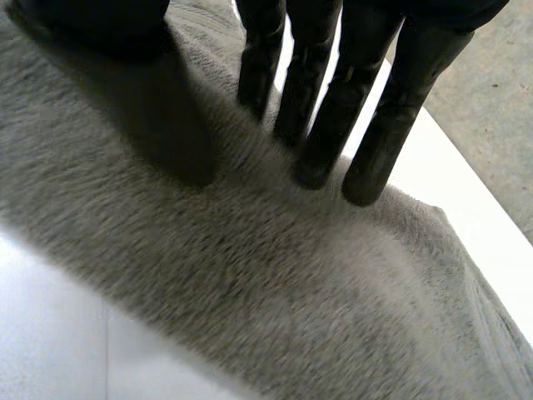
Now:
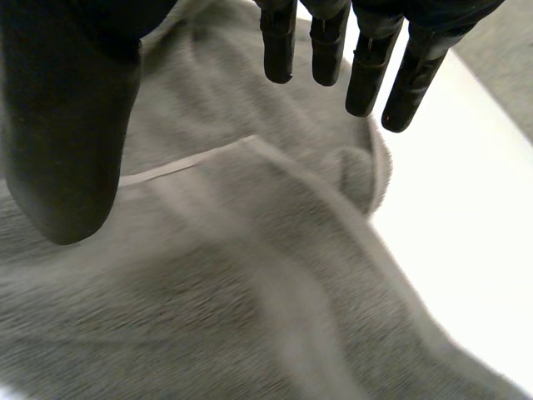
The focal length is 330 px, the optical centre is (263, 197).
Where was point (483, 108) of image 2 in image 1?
[442, 151]
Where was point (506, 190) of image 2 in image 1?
[477, 259]
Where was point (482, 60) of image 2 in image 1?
[440, 99]
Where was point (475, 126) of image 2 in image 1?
[434, 170]
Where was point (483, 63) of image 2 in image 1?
[440, 103]
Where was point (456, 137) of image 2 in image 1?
[413, 182]
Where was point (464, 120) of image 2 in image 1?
[421, 161]
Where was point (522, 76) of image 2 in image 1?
[483, 120]
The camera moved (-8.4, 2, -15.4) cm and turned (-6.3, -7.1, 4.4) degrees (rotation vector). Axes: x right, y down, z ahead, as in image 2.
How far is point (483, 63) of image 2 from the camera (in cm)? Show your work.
In image 1: (440, 103)
Lens distortion: small
Corrected for the turn = (440, 103) rotated by (6.3, 7.1, -4.4) degrees = (496, 36)
Disparity in y = 36 - 63 = -27 px
Pixels from centre = 36 - 197 = -161 px
Depth = (focal length · move down - pixels from centre · move ahead) / disparity = (330 · 2 - (-161) · (-15.4)) / (-27) = (660 - 2479.4) / (-27) = -1819.4 / (-27) = 67.4 cm
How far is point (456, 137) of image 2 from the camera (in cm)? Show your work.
In image 1: (413, 182)
Lens distortion: small
Corrected for the turn = (413, 182) rotated by (6.3, 7.1, -4.4) degrees = (465, 129)
Disparity in x = 465 - 456 = 9 px, too small to triangulate
Estimated depth ≈ 48.1 cm
